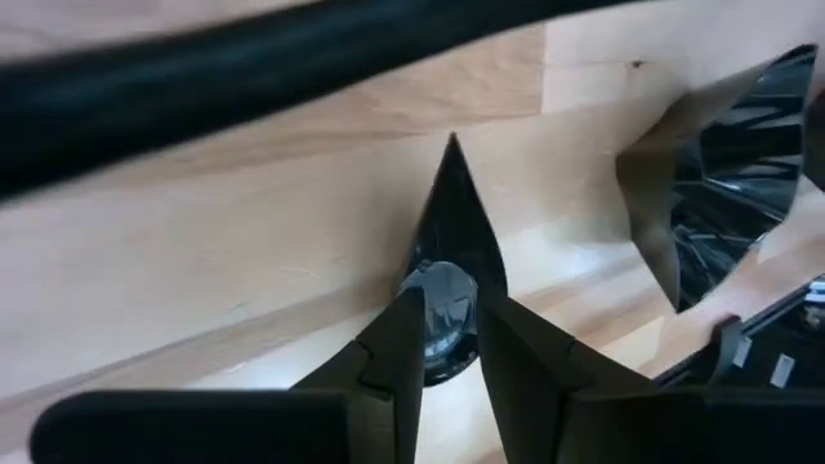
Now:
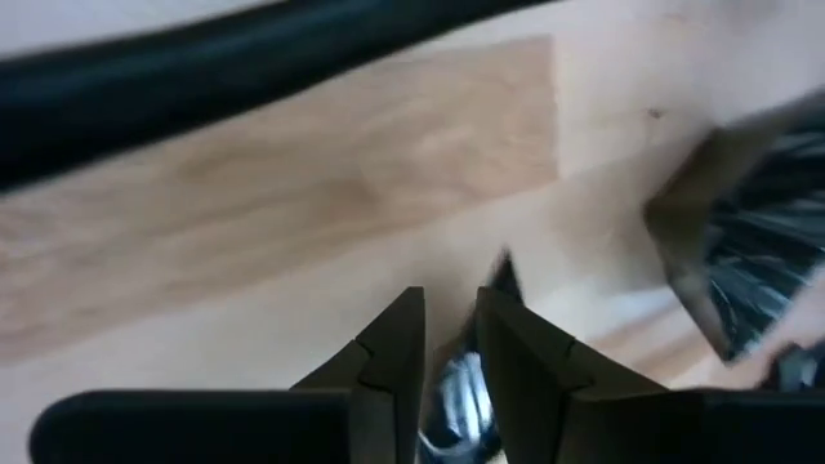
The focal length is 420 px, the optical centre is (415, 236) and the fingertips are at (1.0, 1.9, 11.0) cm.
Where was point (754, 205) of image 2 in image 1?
[716, 168]
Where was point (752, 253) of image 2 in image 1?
[710, 215]
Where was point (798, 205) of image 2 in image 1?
[754, 169]
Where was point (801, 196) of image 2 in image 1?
[756, 161]
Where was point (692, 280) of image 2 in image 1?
[655, 230]
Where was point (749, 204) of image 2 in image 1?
[711, 167]
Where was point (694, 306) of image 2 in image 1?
[655, 260]
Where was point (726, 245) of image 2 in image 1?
[687, 205]
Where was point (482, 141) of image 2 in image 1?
[473, 61]
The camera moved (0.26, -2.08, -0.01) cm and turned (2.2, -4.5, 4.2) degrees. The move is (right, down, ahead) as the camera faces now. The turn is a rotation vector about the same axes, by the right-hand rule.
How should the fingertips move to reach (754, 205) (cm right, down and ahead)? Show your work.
In image 1: (716, 168)
Lens distortion: small
Without the rotation = (716, 168) rotated by (-2.2, 4.5, -4.2) degrees = (761, 156)
Disparity in y = 156 - 205 = -49 px
Pixels from centre = 156 - 236 = -80 px
Depth = (focal length · move down - pixels from centre · move ahead) / disparity = (420 · (-2.08) - (-80) · (-0.01)) / (-49) = (-873.6 - 0.8) / (-49) = -874.4 / (-49) = 17.8 cm
Right of the camera ≈ 14.6 cm
Down from the camera ≈ -1.3 cm
From the fingertips = (right, down, depth) - fingertips = (14.6, -1.3, 17.8) - (1.0, 1.9, 11.0) = (13.6, -3.2, 6.8) cm
Would closing now pinch that exact spot? no
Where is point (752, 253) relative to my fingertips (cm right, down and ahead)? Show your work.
In image 1: (710, 215)
Lens distortion: small
Without the rotation = (710, 215) rotated by (-2.2, 4.5, -4.2) degrees = (760, 206)
Disparity in y = 206 - 253 = -47 px
Pixels from centre = 206 - 236 = -30 px
Depth = (focal length · move down - pixels from centre · move ahead) / disparity = (420 · (-2.08) - (-30) · (-0.01)) / (-47) = (-873.6 - 0.3) / (-47) = -873.9 / (-47) = 18.6 cm
Right of the camera ≈ 15.2 cm
Down from the camera ≈ 0.8 cm
From the fingertips = (right, down, depth) - fingertips = (15.2, 0.8, 18.6) - (1.0, 1.9, 11.0) = (14.2, -1.1, 7.6) cm
Would closing now pinch that exact spot? no
